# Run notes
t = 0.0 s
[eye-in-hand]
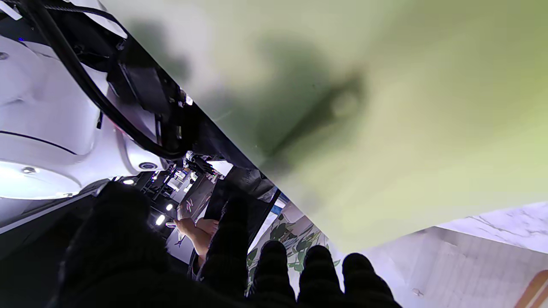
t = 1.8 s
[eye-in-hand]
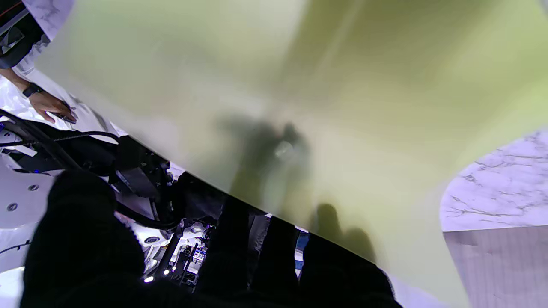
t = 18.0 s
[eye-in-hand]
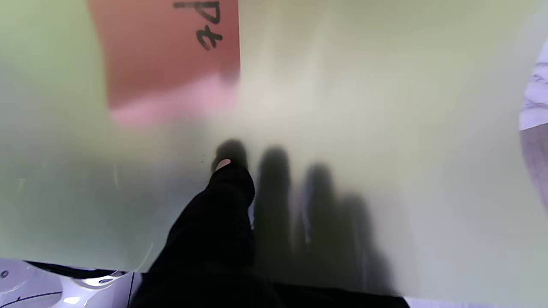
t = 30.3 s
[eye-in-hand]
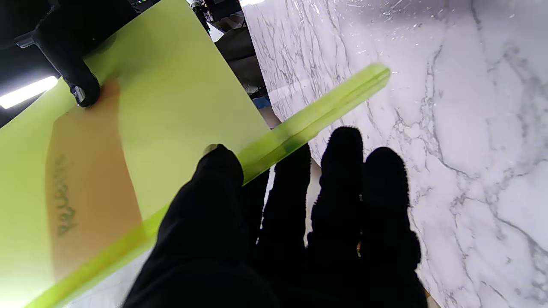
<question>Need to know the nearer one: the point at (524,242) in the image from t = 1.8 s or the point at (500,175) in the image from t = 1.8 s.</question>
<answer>Of the point at (524,242) in the image from t = 1.8 s and the point at (500,175) in the image from t = 1.8 s, the one in front from the camera's view is the point at (500,175) in the image from t = 1.8 s.</answer>
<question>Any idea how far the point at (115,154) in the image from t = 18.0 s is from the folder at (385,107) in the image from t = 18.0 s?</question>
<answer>Measured in 3D, the distance from the point at (115,154) in the image from t = 18.0 s to the folder at (385,107) in the image from t = 18.0 s is 0.136 metres.</answer>
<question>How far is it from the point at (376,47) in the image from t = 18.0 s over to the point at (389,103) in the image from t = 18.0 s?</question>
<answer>Between the point at (376,47) in the image from t = 18.0 s and the point at (389,103) in the image from t = 18.0 s, the distance is 0.027 metres.</answer>
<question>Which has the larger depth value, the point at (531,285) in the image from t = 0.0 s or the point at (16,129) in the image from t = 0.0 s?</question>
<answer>Of the pair the point at (531,285) in the image from t = 0.0 s and the point at (16,129) in the image from t = 0.0 s, the one farther out is the point at (531,285) in the image from t = 0.0 s.</answer>
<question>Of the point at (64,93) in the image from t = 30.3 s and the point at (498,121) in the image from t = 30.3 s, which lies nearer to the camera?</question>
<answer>Of the point at (64,93) in the image from t = 30.3 s and the point at (498,121) in the image from t = 30.3 s, the one in front from the camera's view is the point at (498,121) in the image from t = 30.3 s.</answer>
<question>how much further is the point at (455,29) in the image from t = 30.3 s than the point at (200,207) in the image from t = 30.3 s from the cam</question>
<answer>Depth-wise, the point at (455,29) in the image from t = 30.3 s exceeds the point at (200,207) in the image from t = 30.3 s by 0.094 metres.</answer>
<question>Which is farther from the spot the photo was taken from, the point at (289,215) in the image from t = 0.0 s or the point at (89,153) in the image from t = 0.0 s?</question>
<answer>Of the point at (289,215) in the image from t = 0.0 s and the point at (89,153) in the image from t = 0.0 s, the more distant from the viewpoint is the point at (289,215) in the image from t = 0.0 s.</answer>
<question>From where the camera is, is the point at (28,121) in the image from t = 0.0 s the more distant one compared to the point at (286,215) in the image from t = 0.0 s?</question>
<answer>No</answer>
